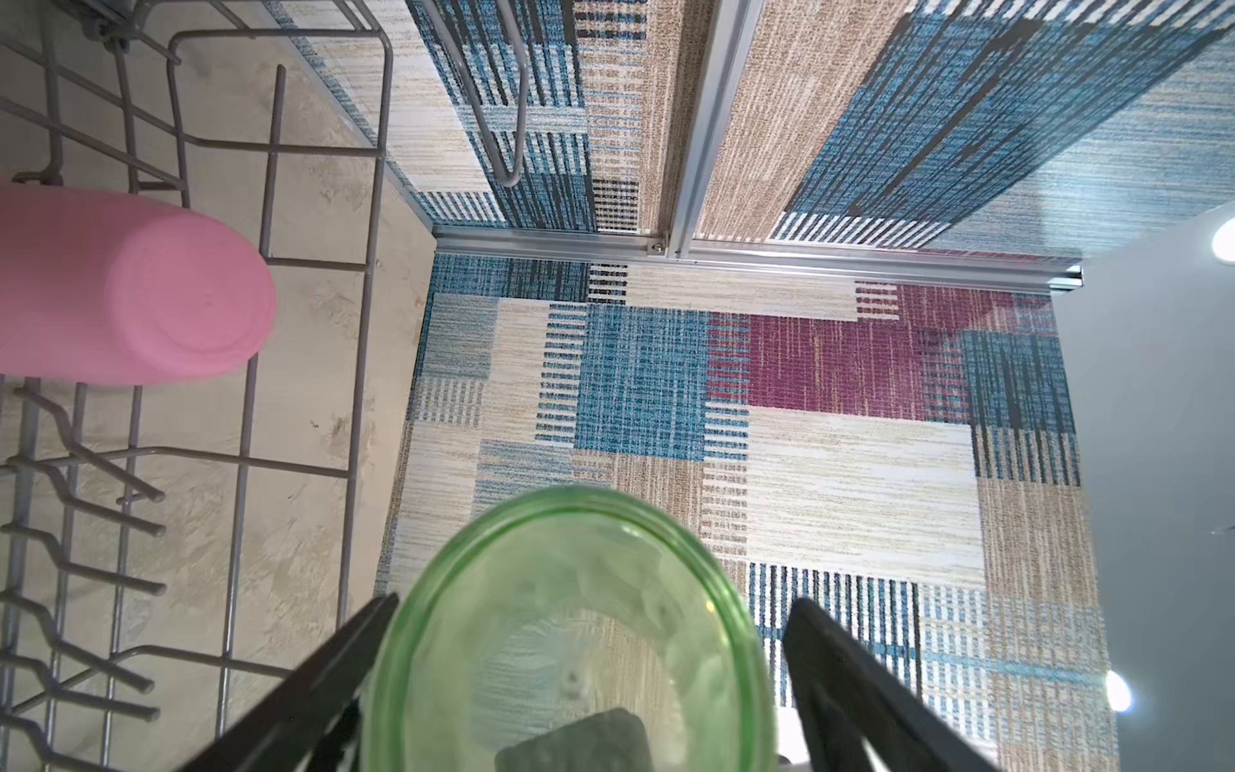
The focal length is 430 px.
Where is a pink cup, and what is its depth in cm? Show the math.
Pixel: (135, 287)
Edges: (128, 384), (141, 197)
Apparent size = √((141 - 128)² + (384 - 197)²) = 187 px
Actual size ≈ 6.6 cm
Depth = focal length × actual size / apparent size = 430 × 6.6 / 187 = 15.2 cm
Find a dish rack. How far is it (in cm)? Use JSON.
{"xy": [113, 27], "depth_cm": 22.4}
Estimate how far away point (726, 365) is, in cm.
65.3
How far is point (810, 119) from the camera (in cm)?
42.7
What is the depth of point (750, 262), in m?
0.67
